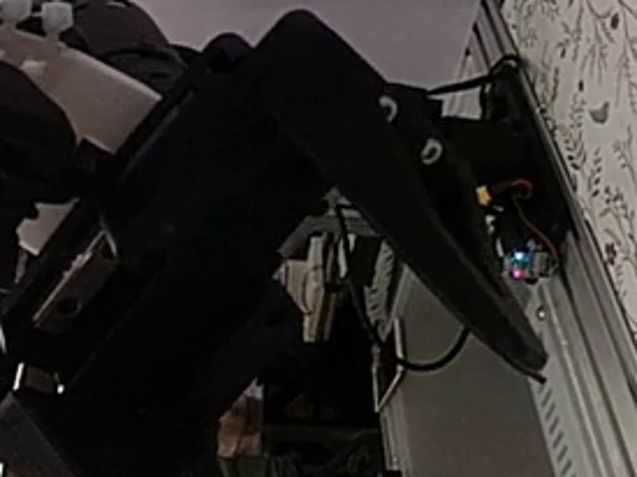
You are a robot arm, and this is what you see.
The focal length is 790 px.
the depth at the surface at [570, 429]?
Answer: 47 cm
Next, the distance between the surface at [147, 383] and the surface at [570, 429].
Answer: 34 cm
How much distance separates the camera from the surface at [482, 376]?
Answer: 64 cm
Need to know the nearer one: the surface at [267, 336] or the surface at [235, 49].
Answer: The surface at [235, 49]
